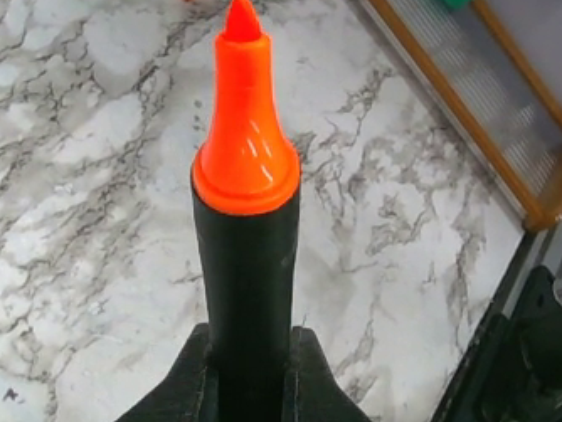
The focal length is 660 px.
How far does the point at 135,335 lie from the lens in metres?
0.35

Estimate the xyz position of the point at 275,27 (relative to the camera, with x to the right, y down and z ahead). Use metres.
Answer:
(-0.004, -0.144, 0.531)

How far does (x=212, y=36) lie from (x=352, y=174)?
0.479 feet

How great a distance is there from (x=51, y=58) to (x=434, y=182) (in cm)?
33.4

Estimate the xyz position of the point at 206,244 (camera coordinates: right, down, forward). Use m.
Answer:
(-0.011, 0.005, 0.098)

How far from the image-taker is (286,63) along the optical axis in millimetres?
522

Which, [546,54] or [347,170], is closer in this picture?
[347,170]

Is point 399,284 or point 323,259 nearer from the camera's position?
point 323,259

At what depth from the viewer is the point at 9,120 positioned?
1.183 feet

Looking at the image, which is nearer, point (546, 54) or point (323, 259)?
point (323, 259)

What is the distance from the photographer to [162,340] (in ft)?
1.19

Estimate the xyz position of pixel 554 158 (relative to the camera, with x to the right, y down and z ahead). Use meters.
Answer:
(0.299, -0.057, 0.721)

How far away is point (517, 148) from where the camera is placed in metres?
0.68

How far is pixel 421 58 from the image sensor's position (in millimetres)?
608

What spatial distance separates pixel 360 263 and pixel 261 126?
402mm

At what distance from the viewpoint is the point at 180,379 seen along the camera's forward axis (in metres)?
0.11

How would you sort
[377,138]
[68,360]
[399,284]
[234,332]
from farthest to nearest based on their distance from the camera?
1. [377,138]
2. [399,284]
3. [68,360]
4. [234,332]

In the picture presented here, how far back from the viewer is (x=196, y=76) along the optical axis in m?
0.46

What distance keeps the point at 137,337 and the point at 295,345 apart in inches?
9.60

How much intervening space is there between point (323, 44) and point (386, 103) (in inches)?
2.96

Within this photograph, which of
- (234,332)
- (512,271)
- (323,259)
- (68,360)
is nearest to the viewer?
(234,332)

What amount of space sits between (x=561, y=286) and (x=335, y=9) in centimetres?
33.7

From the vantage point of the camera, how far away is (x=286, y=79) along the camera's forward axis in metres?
0.52
